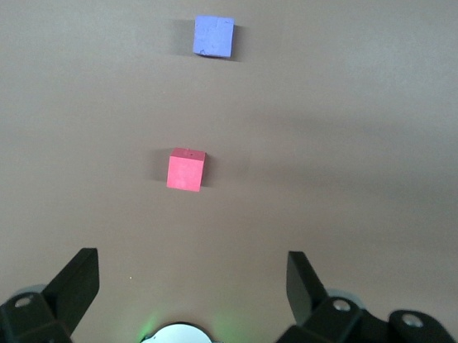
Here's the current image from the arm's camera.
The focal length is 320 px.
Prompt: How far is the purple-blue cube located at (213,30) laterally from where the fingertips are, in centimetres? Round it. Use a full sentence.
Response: The horizontal offset in the image from the tool tip to the purple-blue cube located at (213,30) is 1 cm right.

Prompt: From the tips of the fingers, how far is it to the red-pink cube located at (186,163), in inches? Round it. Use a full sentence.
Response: The gap between the jaw tips and the red-pink cube located at (186,163) is about 16 in.

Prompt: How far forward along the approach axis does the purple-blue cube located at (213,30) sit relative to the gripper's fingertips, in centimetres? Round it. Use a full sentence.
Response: Along where the gripper points, the separation between its tips and the purple-blue cube located at (213,30) is 37 cm.

